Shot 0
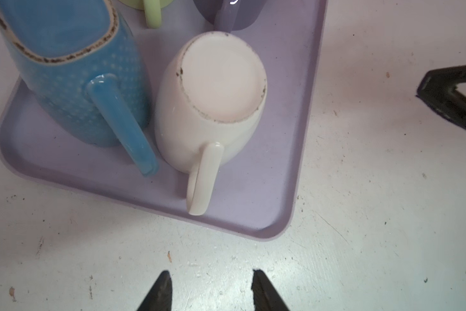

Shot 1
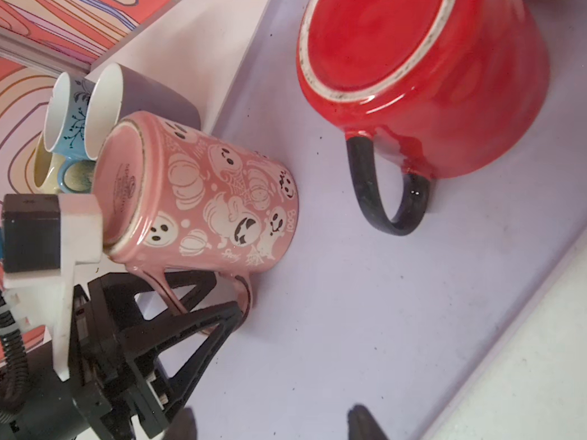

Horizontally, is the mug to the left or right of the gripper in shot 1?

right

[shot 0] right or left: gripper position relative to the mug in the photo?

right

